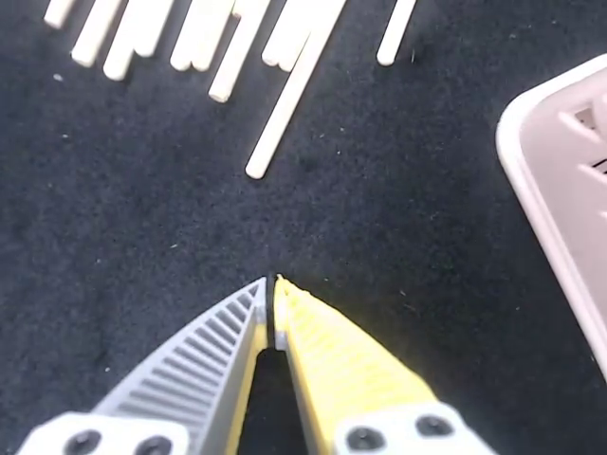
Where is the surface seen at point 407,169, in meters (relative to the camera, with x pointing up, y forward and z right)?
(0.020, 0.160, 0.043)

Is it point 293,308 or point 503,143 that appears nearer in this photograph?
point 293,308

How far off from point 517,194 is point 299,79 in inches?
3.68

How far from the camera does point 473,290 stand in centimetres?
16.1

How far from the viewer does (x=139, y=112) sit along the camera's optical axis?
0.151 m

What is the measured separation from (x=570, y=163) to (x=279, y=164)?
10.4 cm

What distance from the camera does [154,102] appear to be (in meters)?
0.152

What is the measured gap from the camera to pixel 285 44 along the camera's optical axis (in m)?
0.159

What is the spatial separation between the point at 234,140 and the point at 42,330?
0.092 meters

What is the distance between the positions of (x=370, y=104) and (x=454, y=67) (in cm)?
3.6

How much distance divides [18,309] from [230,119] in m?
0.097

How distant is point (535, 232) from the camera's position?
165mm

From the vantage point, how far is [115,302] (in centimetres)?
14.9

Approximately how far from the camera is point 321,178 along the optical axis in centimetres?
15.5

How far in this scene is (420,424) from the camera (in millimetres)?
73

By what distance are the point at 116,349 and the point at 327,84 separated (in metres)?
0.120

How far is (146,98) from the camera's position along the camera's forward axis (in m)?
0.152

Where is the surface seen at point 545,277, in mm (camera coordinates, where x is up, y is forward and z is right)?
(-21, 165, 96)

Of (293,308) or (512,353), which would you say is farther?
(512,353)

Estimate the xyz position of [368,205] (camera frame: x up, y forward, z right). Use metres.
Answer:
(0.006, 0.158, 0.028)

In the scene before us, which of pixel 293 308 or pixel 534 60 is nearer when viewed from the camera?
pixel 293 308
